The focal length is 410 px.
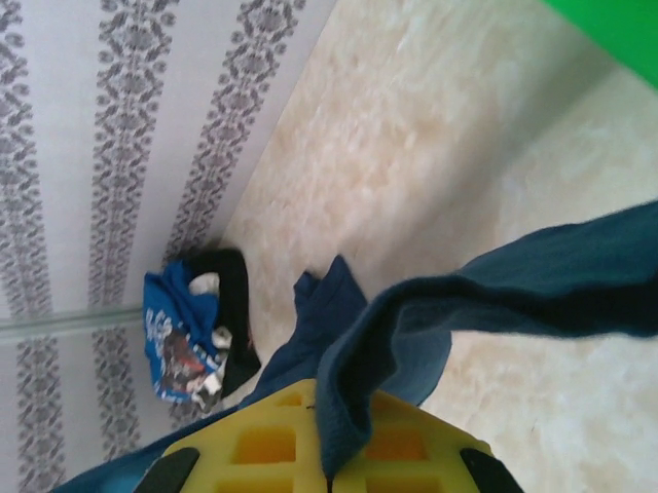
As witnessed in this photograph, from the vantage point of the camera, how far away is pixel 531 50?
0.928ft

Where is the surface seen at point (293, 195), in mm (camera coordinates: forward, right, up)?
(575, -51, 78)

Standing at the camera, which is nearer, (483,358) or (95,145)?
(483,358)

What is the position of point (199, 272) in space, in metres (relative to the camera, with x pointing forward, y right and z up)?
(0.752, -0.240, -0.040)

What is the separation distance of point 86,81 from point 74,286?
0.494 metres

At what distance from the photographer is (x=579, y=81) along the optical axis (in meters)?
0.258

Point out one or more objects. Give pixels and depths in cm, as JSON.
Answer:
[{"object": "black tee", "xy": [234, 293], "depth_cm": 72.8}, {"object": "blue tee", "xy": [170, 333], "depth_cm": 73.0}]

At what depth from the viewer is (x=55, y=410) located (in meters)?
0.801

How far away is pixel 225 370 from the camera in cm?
72.7

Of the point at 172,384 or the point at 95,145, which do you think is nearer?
the point at 95,145

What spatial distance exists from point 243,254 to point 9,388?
540mm

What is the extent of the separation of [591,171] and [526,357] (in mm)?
140

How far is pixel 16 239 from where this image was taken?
24.96 inches

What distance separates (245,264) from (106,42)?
40.5 centimetres

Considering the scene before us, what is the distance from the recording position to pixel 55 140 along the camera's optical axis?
50.4cm

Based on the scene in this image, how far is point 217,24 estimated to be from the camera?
17.58 inches

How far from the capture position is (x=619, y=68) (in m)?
0.239

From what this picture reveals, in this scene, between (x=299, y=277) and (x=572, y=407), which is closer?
(x=572, y=407)
